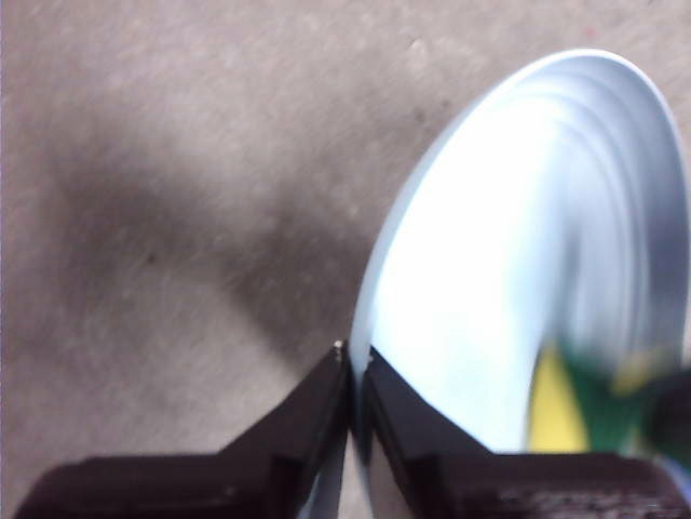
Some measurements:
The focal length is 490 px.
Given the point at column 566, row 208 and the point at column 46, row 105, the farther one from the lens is the point at column 46, row 105.
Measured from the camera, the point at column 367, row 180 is 0.31 m away.
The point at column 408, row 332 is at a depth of 0.15 m.
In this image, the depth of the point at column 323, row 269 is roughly 0.28 m.
